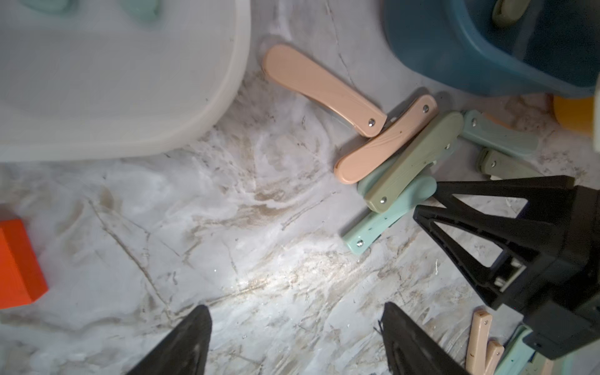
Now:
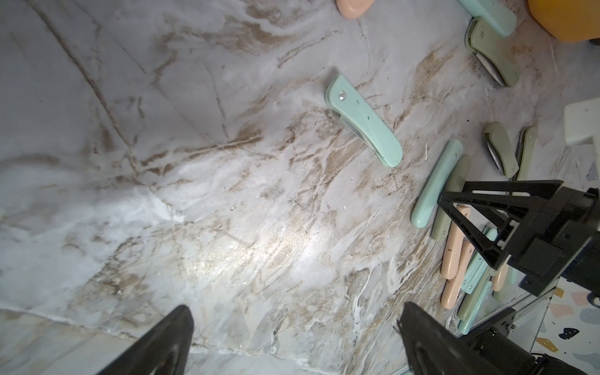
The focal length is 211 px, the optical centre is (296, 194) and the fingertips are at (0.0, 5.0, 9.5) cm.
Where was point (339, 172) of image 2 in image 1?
[341, 298]
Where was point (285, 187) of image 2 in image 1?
[290, 316]
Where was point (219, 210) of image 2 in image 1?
[233, 339]
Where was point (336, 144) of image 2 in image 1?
[337, 277]
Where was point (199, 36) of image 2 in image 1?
[218, 223]
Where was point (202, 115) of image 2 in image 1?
[219, 275]
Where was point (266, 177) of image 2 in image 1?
[272, 311]
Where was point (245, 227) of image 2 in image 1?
[255, 350]
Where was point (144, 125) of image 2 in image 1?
[177, 289]
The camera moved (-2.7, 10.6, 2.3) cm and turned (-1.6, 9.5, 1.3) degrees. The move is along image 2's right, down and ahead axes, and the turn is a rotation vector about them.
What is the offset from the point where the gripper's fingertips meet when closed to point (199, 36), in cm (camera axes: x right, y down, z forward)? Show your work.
Same point in image 1: (218, 223)
Lens distortion: small
With the camera's turn undone = (218, 223) rotated by (1.6, -9.5, -1.3) degrees = (176, 221)
Disparity in y = 221 - 36 = 185 px
Pixels from centre = 221 - 194 = 27 px
Depth = (focal length * move down - pixels from centre * move ahead) / disparity = (211 * 10.6 - 27 * 2.3) / 185 = (2236.6 - 62.1) / 185 = 2174.5 / 185 = 11.8 cm
Right of the camera ~ -5.4 cm
Down from the camera ~ -8.3 cm
Offset = (right, down, depth) - fingertips = (-5.4, -8.3, 11.8) - (0.0, 5.0, 9.5) = (-5.4, -13.3, 2.3) cm
Would closing now pinch that exact spot? no
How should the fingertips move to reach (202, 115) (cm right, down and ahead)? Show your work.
Same point in image 1: (219, 275)
Lens distortion: small
With the camera's turn undone = (219, 275) rotated by (1.6, -9.5, -1.3) degrees = (180, 277)
Disparity in y = 277 - 115 = 162 px
Pixels from centre = 277 - 194 = 83 px
Depth = (focal length * move down - pixels from centre * move ahead) / disparity = (211 * 10.6 - 83 * 2.3) / 162 = (2236.6 - 190.9) / 162 = 2045.7 / 162 = 12.6 cm
Right of the camera ~ -5.7 cm
Down from the camera ~ -4.5 cm
Offset = (right, down, depth) - fingertips = (-5.7, -4.5, 12.6) - (0.0, 5.0, 9.5) = (-5.7, -9.5, 3.1) cm
Would closing now pinch that exact spot? no
